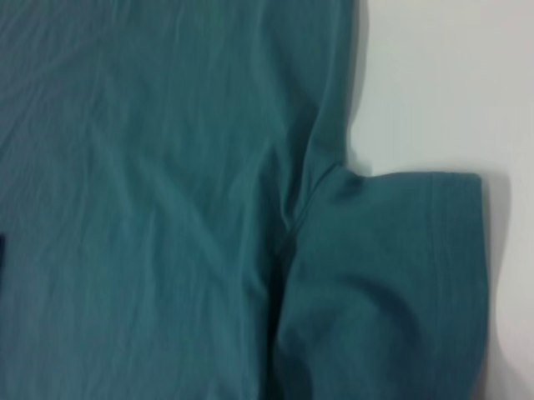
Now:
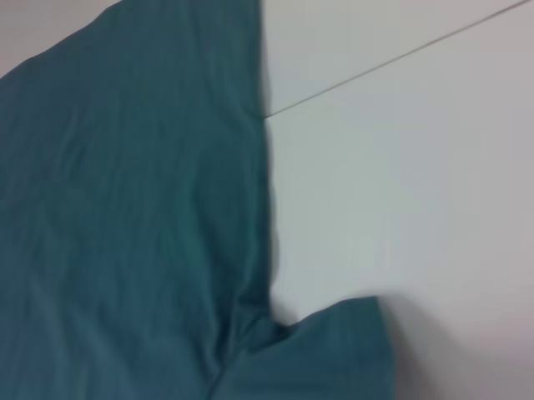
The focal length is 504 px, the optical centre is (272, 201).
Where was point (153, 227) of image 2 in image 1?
[213, 73]
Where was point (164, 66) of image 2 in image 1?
out of view
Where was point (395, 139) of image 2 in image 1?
out of view
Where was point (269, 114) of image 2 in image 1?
out of view
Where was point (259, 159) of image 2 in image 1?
out of view
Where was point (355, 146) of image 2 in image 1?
out of view
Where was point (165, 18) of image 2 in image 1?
out of view
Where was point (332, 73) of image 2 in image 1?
out of view
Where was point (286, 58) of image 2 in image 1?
out of view
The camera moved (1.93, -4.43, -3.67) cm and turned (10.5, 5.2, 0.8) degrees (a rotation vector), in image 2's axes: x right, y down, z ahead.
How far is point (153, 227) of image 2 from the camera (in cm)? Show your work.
Same point in image 1: (213, 73)
Lens distortion: small
With the camera's turn undone = (213, 73) rotated by (-10.5, -5.2, -0.8) degrees = (167, 168)
Parallax in y = 168 − 227 = -59 px
Pixels from centre = 168 − 201 = -33 px
Depth = (focal length × move down − pixels from centre × move ahead) / parallax = (504 × (-4.43) − (-33) × (-3.67)) / (-59) = (-2232.72 − 121.11) / (-59) = -2353.83 / (-59) = 39.9 cm
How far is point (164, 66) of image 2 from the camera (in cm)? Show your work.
Same point in image 1: out of view, so can't triangulate
Depth ≈ 50.2 cm
